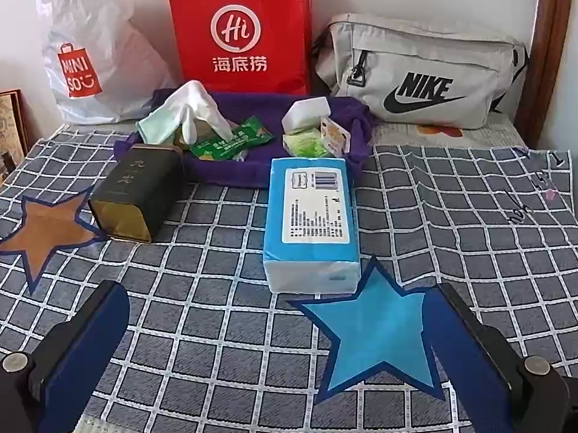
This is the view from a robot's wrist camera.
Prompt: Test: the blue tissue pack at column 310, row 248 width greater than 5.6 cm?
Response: yes

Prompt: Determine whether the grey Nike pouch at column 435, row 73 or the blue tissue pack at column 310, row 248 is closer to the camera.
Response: the blue tissue pack

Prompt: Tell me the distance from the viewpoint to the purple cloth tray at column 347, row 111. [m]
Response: around 0.593 m

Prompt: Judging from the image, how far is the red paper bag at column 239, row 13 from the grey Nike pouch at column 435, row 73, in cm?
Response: around 33.9 cm

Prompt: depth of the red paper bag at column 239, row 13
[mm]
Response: around 568 mm

